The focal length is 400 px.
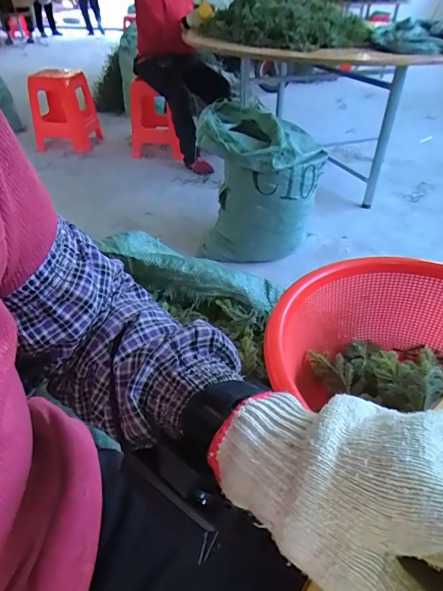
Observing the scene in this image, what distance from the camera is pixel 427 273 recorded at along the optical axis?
63.3 cm

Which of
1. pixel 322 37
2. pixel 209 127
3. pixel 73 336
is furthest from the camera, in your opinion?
pixel 322 37

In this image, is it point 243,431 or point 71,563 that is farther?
point 71,563

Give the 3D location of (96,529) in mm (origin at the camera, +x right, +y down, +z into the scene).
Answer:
(-103, 193, 329)

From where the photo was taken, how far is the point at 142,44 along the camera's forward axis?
205.3 centimetres

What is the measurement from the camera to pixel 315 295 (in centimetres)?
63.7

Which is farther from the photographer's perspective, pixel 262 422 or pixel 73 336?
pixel 73 336

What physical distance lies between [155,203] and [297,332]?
1662mm

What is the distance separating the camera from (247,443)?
20.9cm

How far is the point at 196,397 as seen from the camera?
0.796 ft

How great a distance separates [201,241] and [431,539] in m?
1.670

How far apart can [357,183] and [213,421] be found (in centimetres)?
185.8

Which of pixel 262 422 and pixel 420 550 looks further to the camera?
pixel 262 422

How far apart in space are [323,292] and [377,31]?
57.88 inches

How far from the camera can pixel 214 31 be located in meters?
1.621

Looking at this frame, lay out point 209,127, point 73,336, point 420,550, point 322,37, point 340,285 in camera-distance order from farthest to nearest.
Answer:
1. point 322,37
2. point 209,127
3. point 340,285
4. point 73,336
5. point 420,550

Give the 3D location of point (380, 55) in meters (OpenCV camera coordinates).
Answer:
(0.493, -0.742, 1.232)

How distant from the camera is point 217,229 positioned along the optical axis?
64.30 inches

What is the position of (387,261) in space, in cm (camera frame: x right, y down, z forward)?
(27.1, -5.5, 64.7)

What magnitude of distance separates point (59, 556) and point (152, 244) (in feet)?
1.840

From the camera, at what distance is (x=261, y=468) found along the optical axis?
0.653 feet

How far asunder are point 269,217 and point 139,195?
3.428ft

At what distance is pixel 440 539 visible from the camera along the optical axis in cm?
15.8
